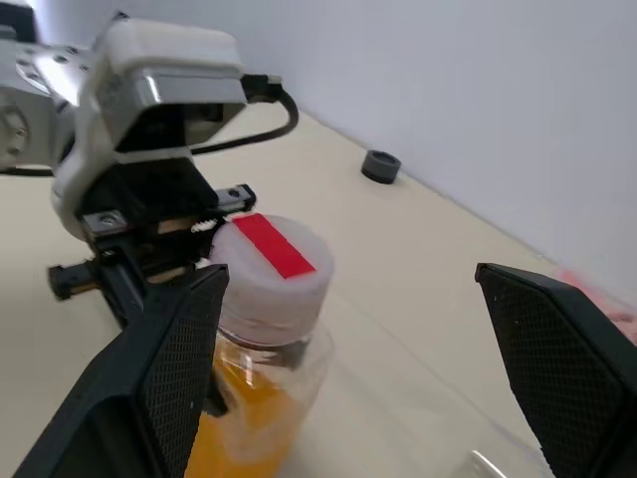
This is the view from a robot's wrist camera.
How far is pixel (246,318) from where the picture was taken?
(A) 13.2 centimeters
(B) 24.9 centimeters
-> (A) 13.2 centimeters
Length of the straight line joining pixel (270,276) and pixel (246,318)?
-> 1.7 centimeters
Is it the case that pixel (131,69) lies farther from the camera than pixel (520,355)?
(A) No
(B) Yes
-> (B) Yes
